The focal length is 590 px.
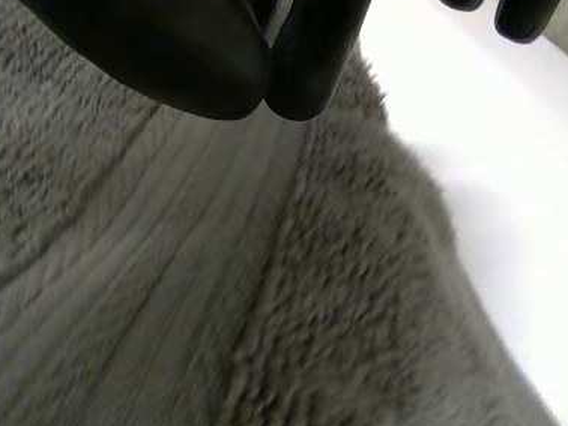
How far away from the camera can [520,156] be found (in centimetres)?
35.1

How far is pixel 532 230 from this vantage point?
0.310 m

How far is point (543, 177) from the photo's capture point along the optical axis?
345mm

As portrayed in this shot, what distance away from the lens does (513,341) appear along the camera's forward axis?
25.7 centimetres
